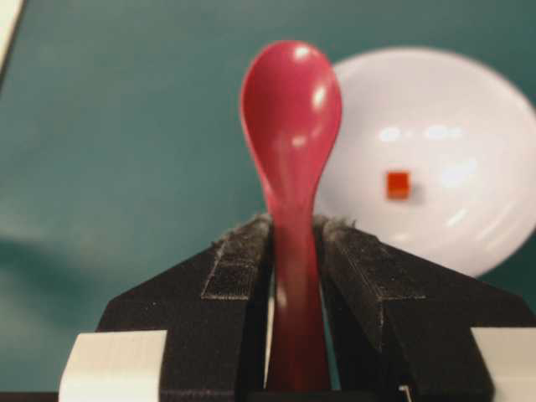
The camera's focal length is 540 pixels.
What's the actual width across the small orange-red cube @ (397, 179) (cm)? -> The small orange-red cube @ (397, 179) is roughly 1.4 centimeters across.
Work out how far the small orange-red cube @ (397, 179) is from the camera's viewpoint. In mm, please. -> The z-distance from the camera to the small orange-red cube @ (397, 179) is 341 millimeters.
